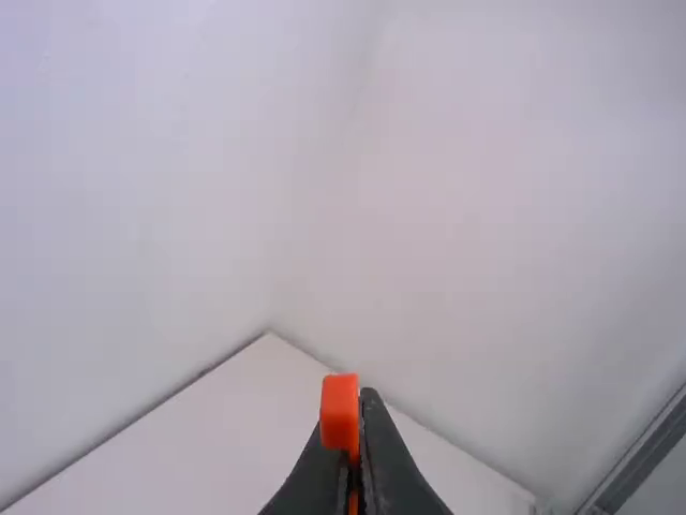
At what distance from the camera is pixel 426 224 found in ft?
2.877

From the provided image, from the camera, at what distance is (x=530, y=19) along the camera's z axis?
0.749 meters

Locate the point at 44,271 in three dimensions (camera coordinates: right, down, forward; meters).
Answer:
(-0.292, 0.010, 0.393)

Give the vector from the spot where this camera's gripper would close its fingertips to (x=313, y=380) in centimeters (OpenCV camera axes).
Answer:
(-8.7, 22.9, 83.4)

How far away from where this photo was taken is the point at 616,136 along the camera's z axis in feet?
2.421

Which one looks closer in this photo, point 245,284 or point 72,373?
point 72,373

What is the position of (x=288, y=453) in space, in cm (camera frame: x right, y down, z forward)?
(-10.8, 32.7, 71.1)

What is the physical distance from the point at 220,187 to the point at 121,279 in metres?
0.180

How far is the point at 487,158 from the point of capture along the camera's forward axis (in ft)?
2.675

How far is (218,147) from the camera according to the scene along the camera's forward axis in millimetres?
543

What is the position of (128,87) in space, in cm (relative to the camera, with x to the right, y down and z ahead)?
(-20.8, -16.2, 38.5)

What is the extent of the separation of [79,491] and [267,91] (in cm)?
57.3

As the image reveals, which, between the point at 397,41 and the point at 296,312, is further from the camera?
the point at 296,312

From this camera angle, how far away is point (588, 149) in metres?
0.756

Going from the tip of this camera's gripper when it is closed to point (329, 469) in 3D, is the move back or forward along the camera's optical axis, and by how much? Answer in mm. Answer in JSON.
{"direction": "back", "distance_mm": 34}

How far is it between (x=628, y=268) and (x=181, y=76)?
794mm

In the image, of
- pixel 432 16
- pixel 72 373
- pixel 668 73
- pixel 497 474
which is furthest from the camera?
pixel 497 474

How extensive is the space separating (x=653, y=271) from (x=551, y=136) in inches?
12.15

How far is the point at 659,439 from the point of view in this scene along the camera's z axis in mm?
752

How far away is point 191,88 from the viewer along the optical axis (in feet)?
1.495

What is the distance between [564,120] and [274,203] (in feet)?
1.809

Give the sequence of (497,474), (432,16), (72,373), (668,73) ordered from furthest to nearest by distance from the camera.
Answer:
(497,474), (432,16), (668,73), (72,373)

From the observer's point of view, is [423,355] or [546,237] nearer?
[546,237]

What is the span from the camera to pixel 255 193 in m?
0.685

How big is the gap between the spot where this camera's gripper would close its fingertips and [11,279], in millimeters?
407

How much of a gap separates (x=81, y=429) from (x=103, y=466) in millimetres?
58

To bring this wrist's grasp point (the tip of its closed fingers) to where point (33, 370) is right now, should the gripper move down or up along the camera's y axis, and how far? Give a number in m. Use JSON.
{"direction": "down", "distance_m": 0.080}
